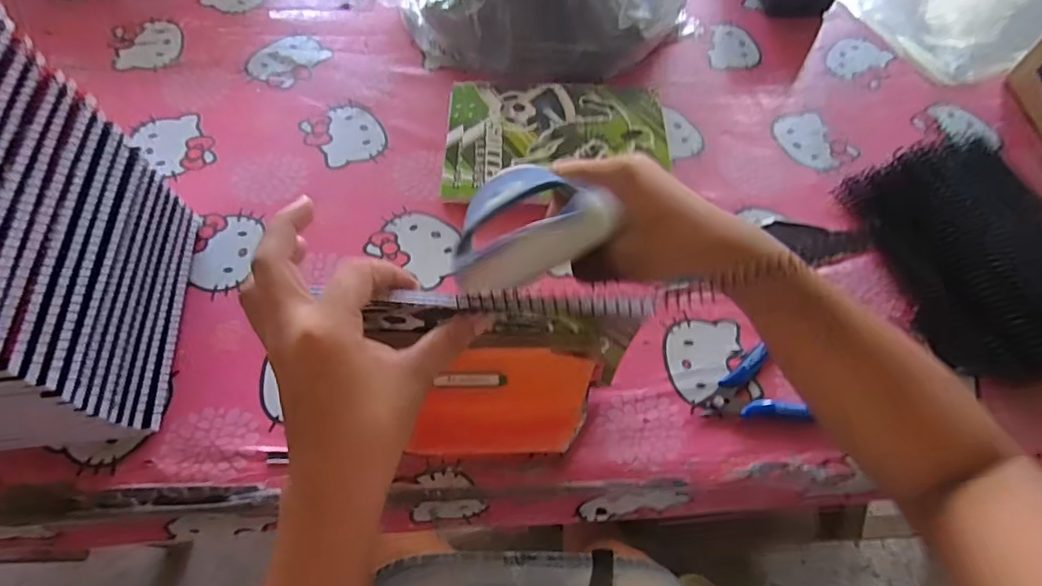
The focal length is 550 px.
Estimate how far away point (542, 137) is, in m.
0.53
